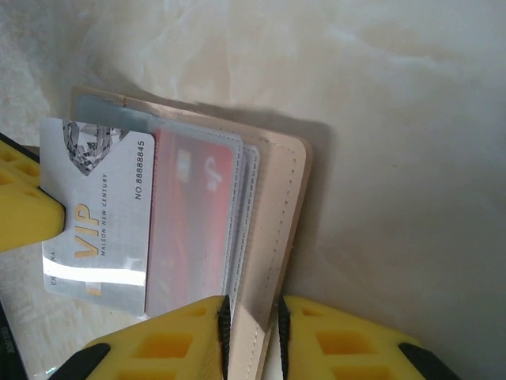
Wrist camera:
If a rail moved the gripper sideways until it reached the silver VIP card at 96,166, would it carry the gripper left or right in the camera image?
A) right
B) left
B
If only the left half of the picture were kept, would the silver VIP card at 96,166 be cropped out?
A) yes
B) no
B
